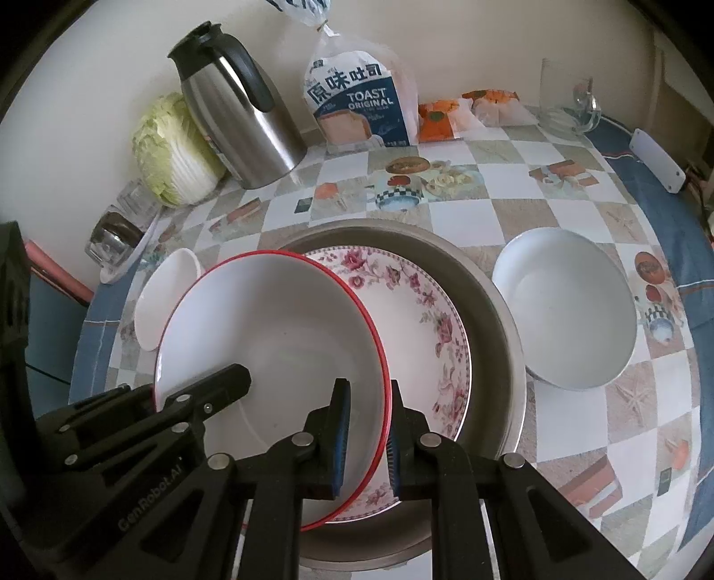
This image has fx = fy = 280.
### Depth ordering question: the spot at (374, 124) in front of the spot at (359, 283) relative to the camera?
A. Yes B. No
B

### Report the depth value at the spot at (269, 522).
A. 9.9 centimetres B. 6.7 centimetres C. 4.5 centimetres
C

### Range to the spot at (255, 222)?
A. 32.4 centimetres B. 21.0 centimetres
A

